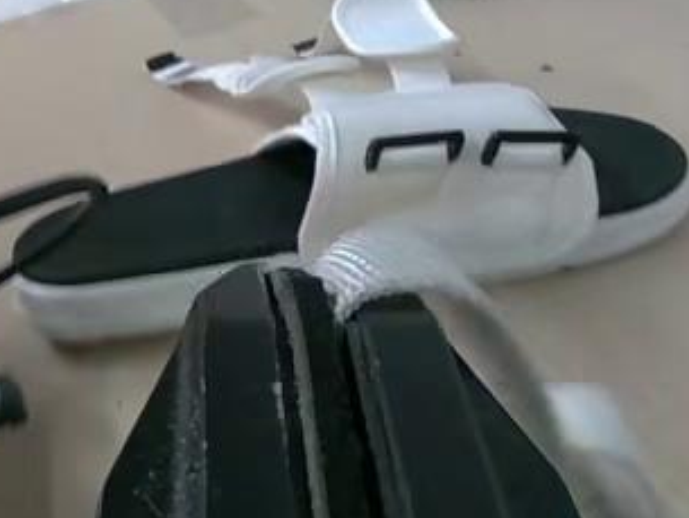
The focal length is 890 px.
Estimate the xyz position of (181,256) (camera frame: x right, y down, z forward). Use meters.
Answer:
(-0.059, -0.001, 0.315)

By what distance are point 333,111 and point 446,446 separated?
0.24m

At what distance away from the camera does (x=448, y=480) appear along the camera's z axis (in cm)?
6.4

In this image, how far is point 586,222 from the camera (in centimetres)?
32.0

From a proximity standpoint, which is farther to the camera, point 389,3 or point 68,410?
point 389,3

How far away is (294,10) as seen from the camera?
0.65 metres

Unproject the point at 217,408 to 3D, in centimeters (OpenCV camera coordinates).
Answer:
(-1.0, 1.1, 6.6)

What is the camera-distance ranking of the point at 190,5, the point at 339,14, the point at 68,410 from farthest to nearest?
the point at 190,5 → the point at 339,14 → the point at 68,410

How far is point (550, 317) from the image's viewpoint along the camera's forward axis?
1.052 ft

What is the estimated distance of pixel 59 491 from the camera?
0.905ft

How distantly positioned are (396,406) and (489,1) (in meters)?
0.59

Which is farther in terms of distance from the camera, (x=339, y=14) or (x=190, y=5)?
(x=190, y=5)

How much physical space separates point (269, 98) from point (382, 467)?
18.15 inches

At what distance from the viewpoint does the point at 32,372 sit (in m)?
0.33

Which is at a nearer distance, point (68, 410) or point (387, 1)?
point (68, 410)

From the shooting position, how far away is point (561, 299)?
1.076ft

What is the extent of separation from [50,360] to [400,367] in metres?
0.28

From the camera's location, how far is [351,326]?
7.8cm

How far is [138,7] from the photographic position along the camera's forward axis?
70.2 cm

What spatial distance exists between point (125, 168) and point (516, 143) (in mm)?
239

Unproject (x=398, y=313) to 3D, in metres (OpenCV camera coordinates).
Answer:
(0.005, 0.005, 0.081)

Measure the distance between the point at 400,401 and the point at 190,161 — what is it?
0.40 meters

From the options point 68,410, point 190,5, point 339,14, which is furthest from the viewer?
point 190,5
